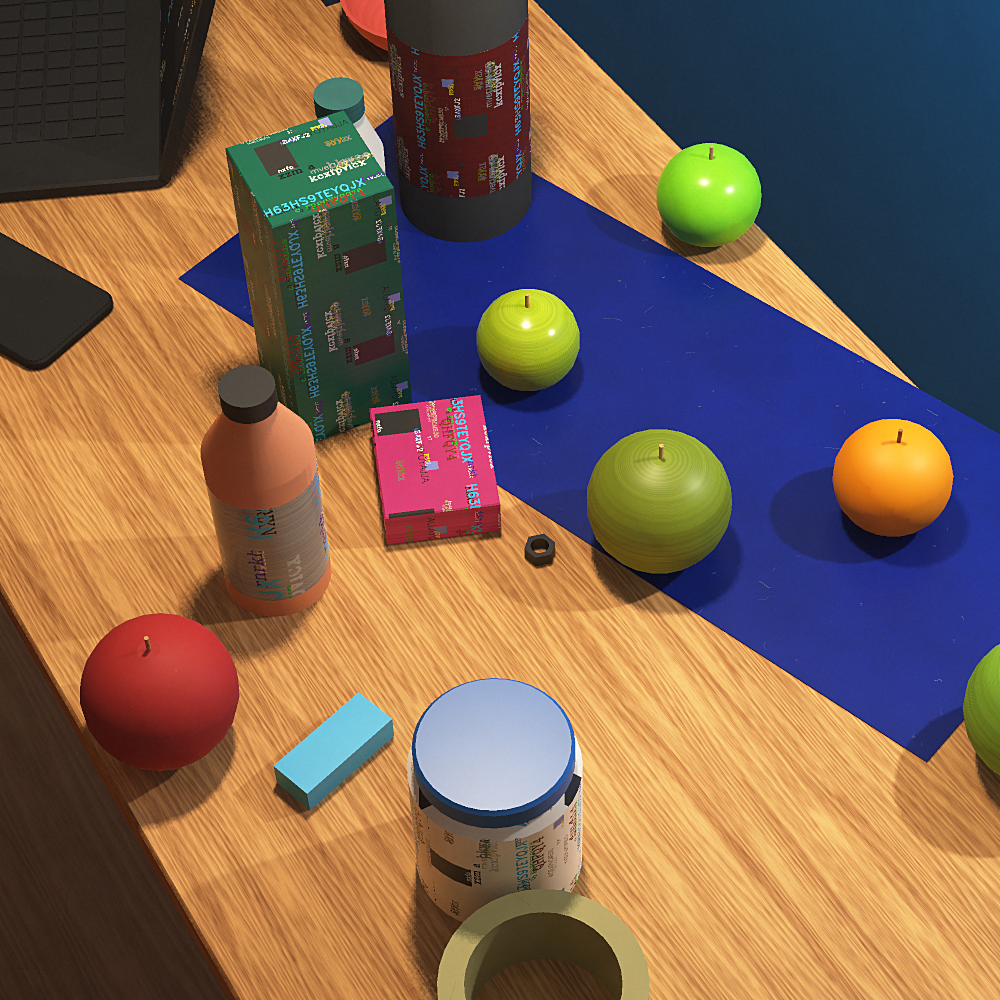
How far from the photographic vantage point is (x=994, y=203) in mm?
1824

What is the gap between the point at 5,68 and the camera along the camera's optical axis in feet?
5.104

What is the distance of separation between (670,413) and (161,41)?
482mm

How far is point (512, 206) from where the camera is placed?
4.731 feet

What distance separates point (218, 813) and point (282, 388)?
0.284m

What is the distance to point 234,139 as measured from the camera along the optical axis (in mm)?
1521

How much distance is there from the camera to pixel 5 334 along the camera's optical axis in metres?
1.396

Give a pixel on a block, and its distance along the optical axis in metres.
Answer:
[334,751], 1.181 metres

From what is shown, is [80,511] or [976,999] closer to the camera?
[976,999]

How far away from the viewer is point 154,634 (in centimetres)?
115.9

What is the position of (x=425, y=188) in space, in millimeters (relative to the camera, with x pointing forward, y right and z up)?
(1422, -48, 201)

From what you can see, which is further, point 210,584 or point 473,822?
point 210,584

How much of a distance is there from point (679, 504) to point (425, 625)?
0.161 metres

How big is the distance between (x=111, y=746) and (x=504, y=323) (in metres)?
0.356

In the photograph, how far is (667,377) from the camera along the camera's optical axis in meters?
1.368

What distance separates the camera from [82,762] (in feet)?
7.117

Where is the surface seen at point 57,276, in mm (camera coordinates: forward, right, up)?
(1428, -287, 145)

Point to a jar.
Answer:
(494, 795)

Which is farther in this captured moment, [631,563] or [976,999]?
[631,563]
